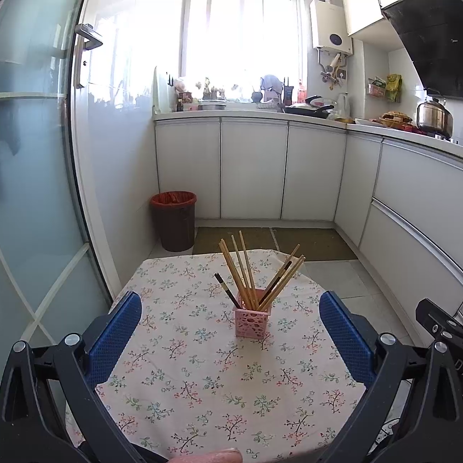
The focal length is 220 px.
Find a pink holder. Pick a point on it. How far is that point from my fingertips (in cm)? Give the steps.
Where the fingertips would meet: pixel (231, 290), depth ≈ 13.1 cm
Pink holder: pixel (250, 323), depth ≈ 44.9 cm
Forward = object depth - fingertip depth = 44.9 - 13.1 = 31.8 cm
Right of the fingertips ≈ 4.0 cm
Down from the fingertips ≈ 16.2 cm
Straight-line distance = √(forward² + right² + down²) = √(31.8² + 4.0² + 16.2²) = 35.9 cm
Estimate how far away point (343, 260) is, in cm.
119.4
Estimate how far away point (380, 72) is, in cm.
109.6
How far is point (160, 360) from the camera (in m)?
0.40
